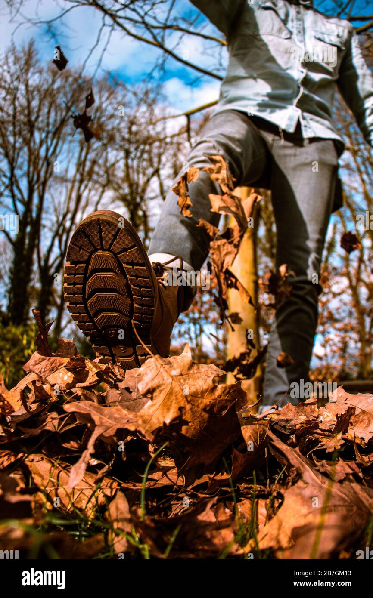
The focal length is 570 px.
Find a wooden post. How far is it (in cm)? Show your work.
Pixel: (241, 307)
Edge pixels: (245, 187), (248, 402)
Size in the image = sqrt((248 - 245)**2 + (402 - 187)**2) = 215 px
Real size ~ 99.1 cm
Distance from the camera = focal length * real size / size in the image = 570 * 99.1 / 215 = 262.7 cm
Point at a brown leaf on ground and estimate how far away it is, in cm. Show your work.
Pixel: (189, 407)
Edge pixels: (152, 358), (222, 451)
Size in the image = sqrt((222 - 152)**2 + (451 - 358)**2) = 116 px
Real size ~ 16.3 cm
Distance from the camera = focal length * real size / size in the image = 570 * 16.3 / 116 = 80.1 cm
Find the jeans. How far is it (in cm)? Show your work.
Pixel: (293, 217)
Edge pixels: (242, 112), (297, 402)
Size in the image = sqrt((297 - 242)**2 + (402 - 112)**2) = 295 px
Real size ~ 80.9 cm
Distance from the camera = focal length * real size / size in the image = 570 * 80.9 / 295 = 156.3 cm
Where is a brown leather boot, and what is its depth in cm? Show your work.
Pixel: (118, 291)
Edge pixels: (87, 216), (147, 357)
Size in the image = sqrt((147 - 87)**2 + (357 - 216)**2) = 153 px
Real size ~ 28.5 cm
Distance from the camera = focal length * real size / size in the image = 570 * 28.5 / 153 = 106.2 cm
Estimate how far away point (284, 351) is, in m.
1.517
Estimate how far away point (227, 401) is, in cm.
81.0
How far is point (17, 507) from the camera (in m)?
0.680
